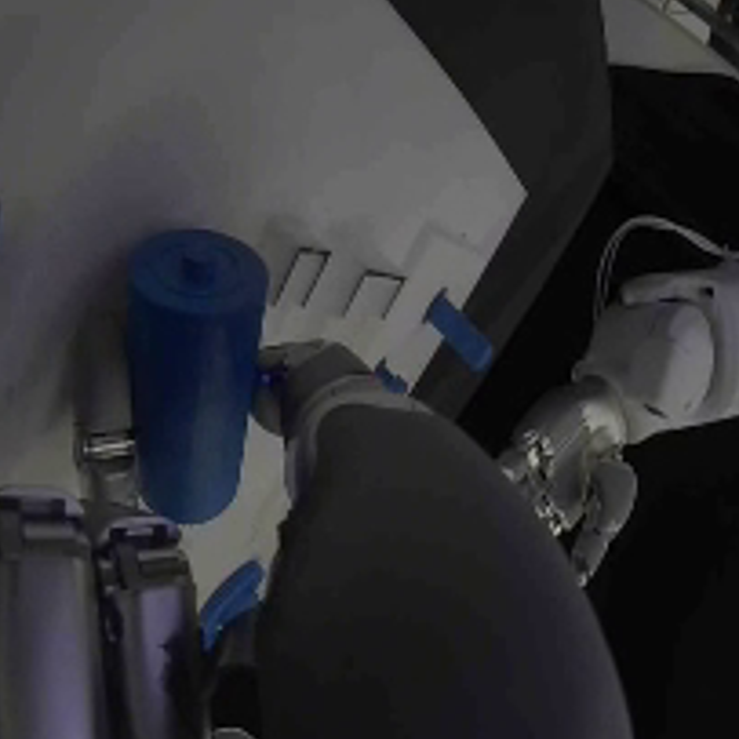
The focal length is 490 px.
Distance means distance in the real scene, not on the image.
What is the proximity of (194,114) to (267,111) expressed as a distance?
2.2cm

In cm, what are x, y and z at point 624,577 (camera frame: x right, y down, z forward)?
(44.7, 25.8, 78.1)

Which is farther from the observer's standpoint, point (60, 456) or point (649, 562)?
point (649, 562)

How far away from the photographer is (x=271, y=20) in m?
0.100

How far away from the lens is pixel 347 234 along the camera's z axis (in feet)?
0.577

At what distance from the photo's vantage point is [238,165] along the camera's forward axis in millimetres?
115

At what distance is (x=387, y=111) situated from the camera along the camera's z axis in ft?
0.510

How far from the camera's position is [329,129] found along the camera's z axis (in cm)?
13.6

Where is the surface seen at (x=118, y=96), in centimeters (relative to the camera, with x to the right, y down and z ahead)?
(-4.4, -4.3, 8.0)

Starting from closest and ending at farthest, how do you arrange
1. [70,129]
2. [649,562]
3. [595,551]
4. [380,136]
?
[70,129], [380,136], [595,551], [649,562]

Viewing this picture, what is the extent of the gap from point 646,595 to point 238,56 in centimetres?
90.0

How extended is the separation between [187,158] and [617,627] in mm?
875

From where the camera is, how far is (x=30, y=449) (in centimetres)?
10.2

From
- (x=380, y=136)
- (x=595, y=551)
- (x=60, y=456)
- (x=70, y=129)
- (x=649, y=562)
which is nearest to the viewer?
(x=70, y=129)

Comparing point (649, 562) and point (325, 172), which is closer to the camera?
point (325, 172)

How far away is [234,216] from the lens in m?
0.123

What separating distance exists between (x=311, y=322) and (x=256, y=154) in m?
0.074

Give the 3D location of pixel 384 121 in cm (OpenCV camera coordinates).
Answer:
(0.7, -6.4, 15.7)

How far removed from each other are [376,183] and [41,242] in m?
0.118

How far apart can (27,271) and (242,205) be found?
2.25 inches

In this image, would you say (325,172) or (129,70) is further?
(325,172)

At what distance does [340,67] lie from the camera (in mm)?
126

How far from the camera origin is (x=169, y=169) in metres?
0.098
